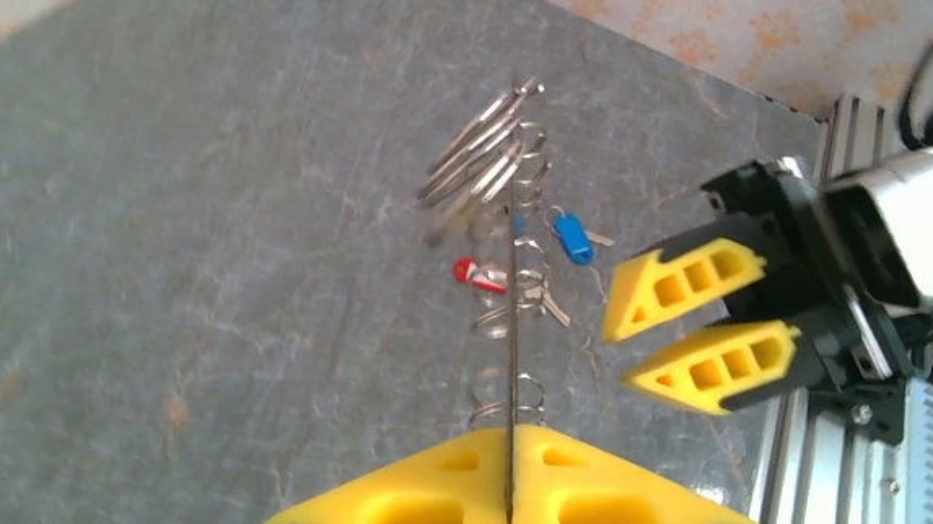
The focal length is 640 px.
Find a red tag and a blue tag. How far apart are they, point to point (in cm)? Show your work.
Red tag: pixel (468, 270), depth ≈ 49.6 cm
Blue tag: pixel (570, 236), depth ≈ 52.9 cm
Gap across the image ≈ 8.7 cm
Depth gap = 52.9 - 49.6 = 3.3 cm
Straight-line distance = √(gap across the image² + depth gap²) = √(8.7² + 3.3²) = 9.3 cm
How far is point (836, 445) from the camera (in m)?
0.47
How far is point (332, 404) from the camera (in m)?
0.42
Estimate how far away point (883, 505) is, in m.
0.45
